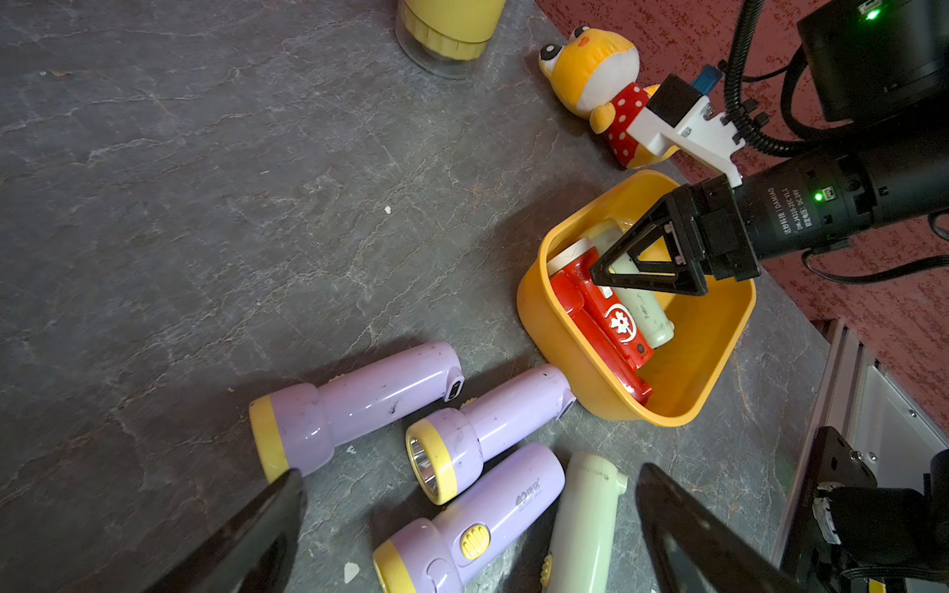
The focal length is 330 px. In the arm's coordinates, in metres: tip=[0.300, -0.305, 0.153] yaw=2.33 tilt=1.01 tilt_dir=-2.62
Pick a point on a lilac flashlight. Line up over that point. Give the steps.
Lilac flashlight: at (452, 439)
Spot straight below the gripper: (394, 486)
Gap right in the picture: about 0.025 m
Gap up in the picture: about 0.022 m
Picture right, in the arm's axes = (cos(yaw), sin(yaw)) = (cos(2.33), sin(2.33)) = (-0.688, 0.725)
Picture up, in the arm's axes = (-sin(yaw), cos(yaw)) = (-0.725, -0.688)
Move = gap right * picture right + gap up * picture up = 0.025 * (-0.688, 0.725) + 0.022 * (-0.725, -0.688) = (-0.033, 0.003) m
Goal = tip + move = (0.300, -0.305) + (-0.033, 0.003) = (0.267, -0.302) m
Length of the move = sqrt((-0.033)^2 + 0.003^2) = 0.033 m
Lined up before moving (within 0.02 m)? 0.033 >= 0.02, so no
